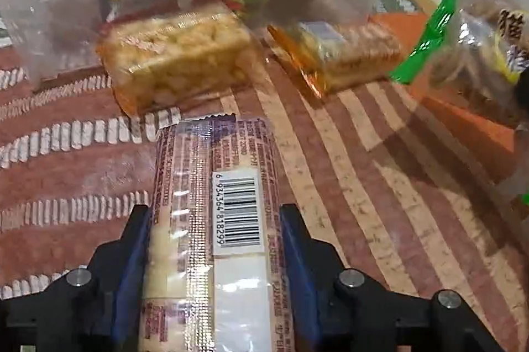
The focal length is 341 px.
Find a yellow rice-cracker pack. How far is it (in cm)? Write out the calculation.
Pixel: (178, 57)
Edges: (108, 74), (255, 39)
Apparent span = sqrt((255 - 108)^2 + (74 - 39)^2) = 151 px
Actual span ≈ 7.5 cm
Distance from the camera = focal length * actual span / apparent span = 341 * 7.5 / 151 = 16.9 cm
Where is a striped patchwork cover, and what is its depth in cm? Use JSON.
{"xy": [7, 167], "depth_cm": 15.4}
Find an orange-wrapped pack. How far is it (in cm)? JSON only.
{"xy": [344, 46], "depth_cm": 18.1}
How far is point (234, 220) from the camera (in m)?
0.099
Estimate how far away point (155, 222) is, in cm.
10.6
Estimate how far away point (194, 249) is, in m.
0.095
